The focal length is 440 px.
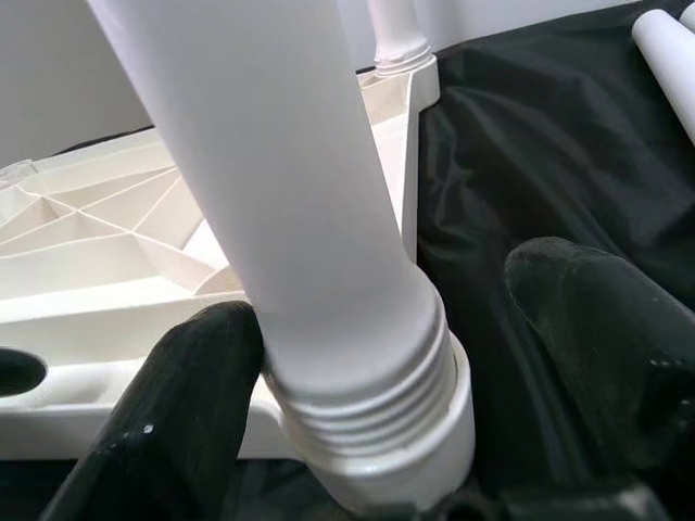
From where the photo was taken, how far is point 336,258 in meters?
0.075

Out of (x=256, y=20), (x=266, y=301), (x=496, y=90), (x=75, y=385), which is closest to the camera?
(x=256, y=20)

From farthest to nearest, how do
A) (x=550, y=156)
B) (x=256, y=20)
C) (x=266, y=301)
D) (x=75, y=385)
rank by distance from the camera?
(x=550, y=156) → (x=75, y=385) → (x=266, y=301) → (x=256, y=20)

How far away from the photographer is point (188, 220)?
0.278 m

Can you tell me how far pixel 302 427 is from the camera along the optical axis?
0.311ft

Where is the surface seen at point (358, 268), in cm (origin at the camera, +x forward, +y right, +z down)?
(7.7, 0.2, 0.2)

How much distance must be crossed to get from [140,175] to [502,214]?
9.97 inches

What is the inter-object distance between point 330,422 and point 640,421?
0.176 feet

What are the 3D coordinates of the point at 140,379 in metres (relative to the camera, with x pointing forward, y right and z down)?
(0.066, -0.031, 0.019)

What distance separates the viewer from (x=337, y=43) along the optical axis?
6.8 cm

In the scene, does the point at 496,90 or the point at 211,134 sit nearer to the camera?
the point at 211,134

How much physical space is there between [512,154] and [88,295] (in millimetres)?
265

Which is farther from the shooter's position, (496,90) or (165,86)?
(496,90)

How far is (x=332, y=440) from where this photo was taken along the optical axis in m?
0.092

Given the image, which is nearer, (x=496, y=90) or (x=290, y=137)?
(x=290, y=137)

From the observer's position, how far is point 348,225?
0.074 m

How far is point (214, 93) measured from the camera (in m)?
0.061

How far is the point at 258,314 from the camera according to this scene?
0.286 feet

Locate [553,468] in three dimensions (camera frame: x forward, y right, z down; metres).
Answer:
(0.113, 0.053, 0.055)

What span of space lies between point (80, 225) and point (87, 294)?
0.066 m

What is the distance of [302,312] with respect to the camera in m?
0.081

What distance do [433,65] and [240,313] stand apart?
0.322 metres

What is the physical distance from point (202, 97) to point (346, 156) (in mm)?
23
